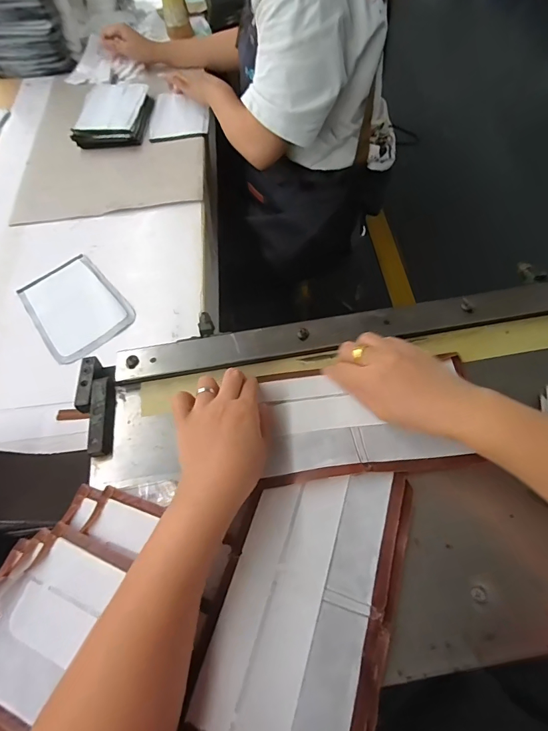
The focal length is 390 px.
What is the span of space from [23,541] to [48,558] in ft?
0.096

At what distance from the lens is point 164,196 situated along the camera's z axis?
747 millimetres

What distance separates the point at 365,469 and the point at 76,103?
1047mm

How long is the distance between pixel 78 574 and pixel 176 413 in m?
0.150

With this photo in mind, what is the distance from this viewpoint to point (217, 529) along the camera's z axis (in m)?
0.298

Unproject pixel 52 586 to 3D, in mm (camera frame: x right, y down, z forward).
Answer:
(-179, 179, 318)

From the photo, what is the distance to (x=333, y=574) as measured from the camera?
1.020 ft

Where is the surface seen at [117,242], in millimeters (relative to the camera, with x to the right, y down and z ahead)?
(-284, -223, 712)

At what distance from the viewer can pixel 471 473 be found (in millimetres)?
352

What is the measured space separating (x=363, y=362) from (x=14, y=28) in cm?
113.9

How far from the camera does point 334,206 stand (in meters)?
0.863

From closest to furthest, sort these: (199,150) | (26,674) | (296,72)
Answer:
1. (26,674)
2. (296,72)
3. (199,150)

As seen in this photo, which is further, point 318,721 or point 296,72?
point 296,72

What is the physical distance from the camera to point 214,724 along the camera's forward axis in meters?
0.268

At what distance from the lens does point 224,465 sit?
0.312 meters

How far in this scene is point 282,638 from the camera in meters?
0.290

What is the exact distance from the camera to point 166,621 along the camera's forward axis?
260 mm

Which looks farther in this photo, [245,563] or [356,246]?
[356,246]

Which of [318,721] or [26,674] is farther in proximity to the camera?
[26,674]

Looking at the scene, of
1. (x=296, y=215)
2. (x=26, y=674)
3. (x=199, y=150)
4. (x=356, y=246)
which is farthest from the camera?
(x=356, y=246)

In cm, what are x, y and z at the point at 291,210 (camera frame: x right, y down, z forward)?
(3.9, -34.1, 86.4)

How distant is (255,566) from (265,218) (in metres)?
0.746

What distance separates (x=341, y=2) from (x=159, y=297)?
50.6 cm
